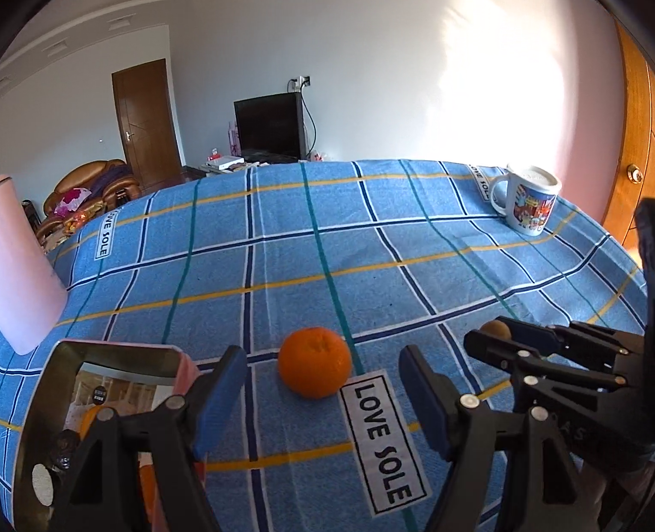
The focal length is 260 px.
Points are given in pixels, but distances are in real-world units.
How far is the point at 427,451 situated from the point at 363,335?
0.332ft

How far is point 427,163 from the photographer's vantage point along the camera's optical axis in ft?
1.269

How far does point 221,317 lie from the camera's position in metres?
0.211

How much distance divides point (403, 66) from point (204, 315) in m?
1.308

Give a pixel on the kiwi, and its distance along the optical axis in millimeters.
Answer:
[496, 329], 144 millimeters

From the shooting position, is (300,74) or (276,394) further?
(300,74)

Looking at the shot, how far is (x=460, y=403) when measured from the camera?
65mm

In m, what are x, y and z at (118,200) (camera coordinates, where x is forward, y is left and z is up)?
(2.198, 2.353, 0.789)

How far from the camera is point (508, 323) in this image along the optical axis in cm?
14.8

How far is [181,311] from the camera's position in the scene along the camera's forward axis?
0.708 ft

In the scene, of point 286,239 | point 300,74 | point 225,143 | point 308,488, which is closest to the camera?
point 308,488

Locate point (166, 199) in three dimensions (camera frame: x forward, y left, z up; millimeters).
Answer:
(315, 229, 98)

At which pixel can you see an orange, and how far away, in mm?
(315, 361), 144 mm

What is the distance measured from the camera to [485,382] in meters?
0.151

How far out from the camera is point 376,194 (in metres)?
0.350

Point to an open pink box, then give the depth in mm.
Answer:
[186, 370], 124 mm

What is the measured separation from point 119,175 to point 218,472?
3577 millimetres

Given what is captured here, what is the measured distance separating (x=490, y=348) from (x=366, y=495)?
4.34 inches

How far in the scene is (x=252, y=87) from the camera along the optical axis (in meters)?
1.705

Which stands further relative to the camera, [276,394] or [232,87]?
[232,87]
